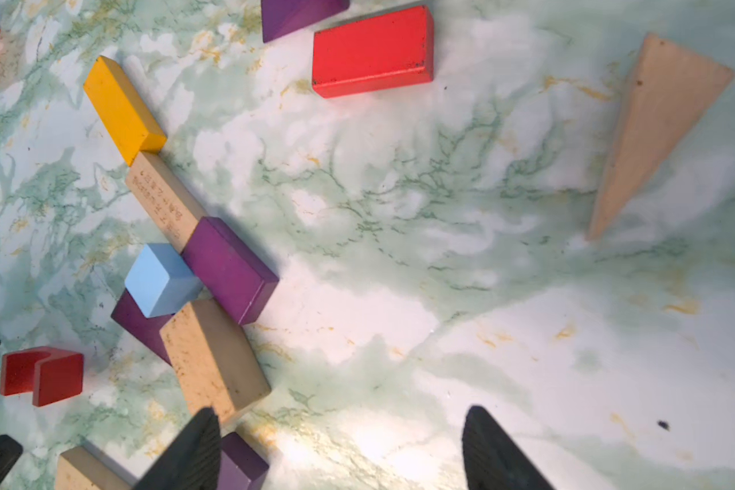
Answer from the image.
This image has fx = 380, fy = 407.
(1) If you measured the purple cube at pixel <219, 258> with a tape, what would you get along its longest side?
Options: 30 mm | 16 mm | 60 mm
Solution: 60 mm
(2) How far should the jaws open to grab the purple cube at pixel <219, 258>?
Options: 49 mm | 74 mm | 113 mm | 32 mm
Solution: 32 mm
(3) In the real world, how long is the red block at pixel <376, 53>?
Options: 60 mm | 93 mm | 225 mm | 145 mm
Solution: 60 mm
